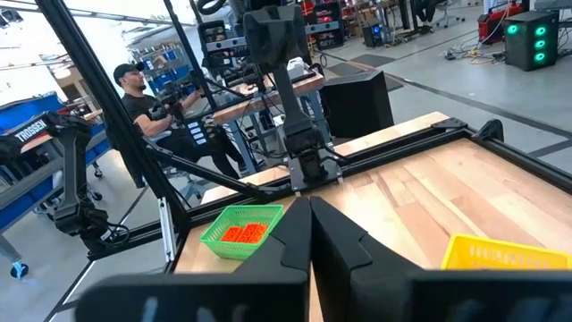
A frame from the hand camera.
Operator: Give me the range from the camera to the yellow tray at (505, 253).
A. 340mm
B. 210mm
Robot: A
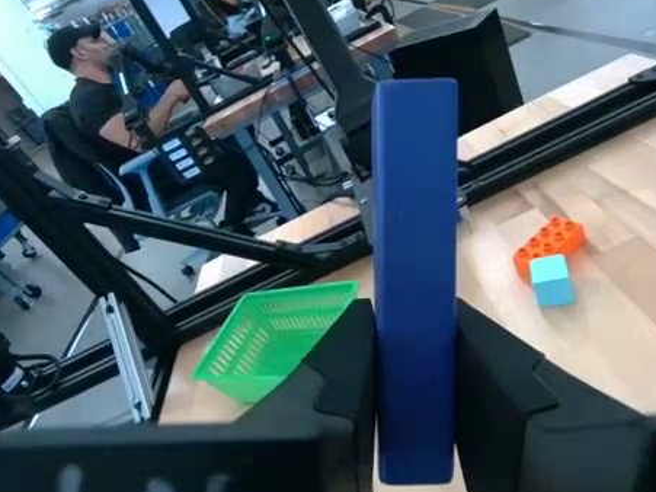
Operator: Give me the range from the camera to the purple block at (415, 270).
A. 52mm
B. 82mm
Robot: B
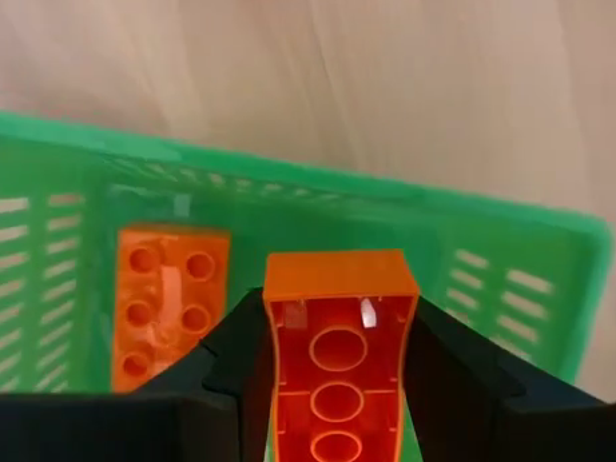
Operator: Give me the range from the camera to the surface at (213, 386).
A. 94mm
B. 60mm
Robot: B
